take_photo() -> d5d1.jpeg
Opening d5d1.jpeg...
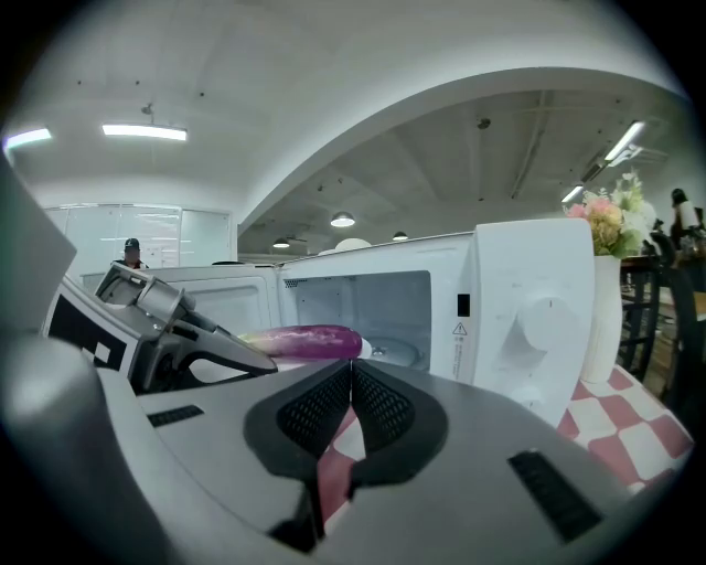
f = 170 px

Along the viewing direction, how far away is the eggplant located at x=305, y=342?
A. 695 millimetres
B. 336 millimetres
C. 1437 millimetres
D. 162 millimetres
D
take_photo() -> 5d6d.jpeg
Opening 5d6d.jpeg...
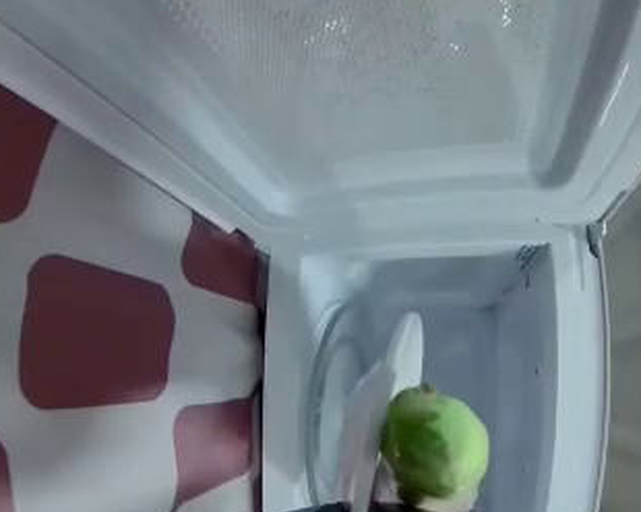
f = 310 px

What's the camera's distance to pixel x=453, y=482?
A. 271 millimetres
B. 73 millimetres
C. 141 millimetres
B
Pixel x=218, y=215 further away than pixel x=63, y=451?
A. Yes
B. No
A
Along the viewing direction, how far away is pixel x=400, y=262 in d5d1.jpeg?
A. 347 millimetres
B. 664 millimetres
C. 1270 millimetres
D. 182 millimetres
D
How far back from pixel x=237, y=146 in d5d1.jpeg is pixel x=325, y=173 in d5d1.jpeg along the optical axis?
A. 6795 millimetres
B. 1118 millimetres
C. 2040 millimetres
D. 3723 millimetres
B
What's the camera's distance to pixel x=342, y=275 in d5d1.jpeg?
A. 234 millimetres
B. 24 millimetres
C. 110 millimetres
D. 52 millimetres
A
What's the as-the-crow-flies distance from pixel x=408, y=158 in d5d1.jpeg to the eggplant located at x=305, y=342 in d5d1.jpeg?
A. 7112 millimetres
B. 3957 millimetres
B
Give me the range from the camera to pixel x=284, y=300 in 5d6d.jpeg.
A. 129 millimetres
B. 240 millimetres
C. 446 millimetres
B
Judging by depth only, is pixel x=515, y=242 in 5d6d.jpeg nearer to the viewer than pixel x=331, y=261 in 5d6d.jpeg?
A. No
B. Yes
B
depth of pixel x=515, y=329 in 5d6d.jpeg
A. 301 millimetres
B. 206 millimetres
A
